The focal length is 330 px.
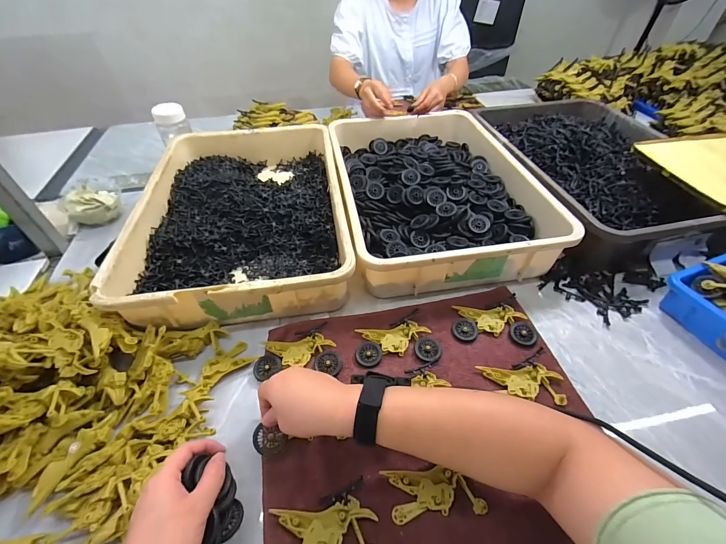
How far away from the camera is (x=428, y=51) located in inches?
42.76

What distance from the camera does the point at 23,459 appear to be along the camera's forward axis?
0.354 m

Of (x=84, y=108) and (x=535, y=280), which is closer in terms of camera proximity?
(x=535, y=280)

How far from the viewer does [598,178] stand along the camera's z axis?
0.698 metres

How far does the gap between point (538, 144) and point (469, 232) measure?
32.6 cm

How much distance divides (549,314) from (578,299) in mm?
63

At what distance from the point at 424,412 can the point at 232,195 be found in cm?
52.8

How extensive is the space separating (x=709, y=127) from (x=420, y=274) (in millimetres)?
855

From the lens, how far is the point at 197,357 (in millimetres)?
476

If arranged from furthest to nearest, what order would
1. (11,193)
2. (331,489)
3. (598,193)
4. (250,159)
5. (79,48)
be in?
(79,48) → (250,159) → (598,193) → (11,193) → (331,489)

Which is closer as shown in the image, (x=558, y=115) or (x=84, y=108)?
(x=558, y=115)

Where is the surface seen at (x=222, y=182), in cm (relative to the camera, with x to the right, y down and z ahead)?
(-28.3, -18.0, 66.6)

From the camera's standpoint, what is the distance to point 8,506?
35.8 cm

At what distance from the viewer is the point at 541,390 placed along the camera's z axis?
434 millimetres

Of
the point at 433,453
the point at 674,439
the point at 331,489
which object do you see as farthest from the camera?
the point at 674,439

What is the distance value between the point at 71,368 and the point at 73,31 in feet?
7.264

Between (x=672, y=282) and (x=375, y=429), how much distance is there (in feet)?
1.667

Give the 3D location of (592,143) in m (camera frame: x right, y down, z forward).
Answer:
(0.497, -0.278, 0.717)

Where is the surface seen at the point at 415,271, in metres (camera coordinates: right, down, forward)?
(0.080, 0.000, 0.501)

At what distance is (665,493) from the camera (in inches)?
8.55

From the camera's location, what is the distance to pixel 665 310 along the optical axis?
518 mm

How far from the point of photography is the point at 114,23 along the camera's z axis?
1.743 metres

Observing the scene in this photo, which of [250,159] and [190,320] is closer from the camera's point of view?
[190,320]
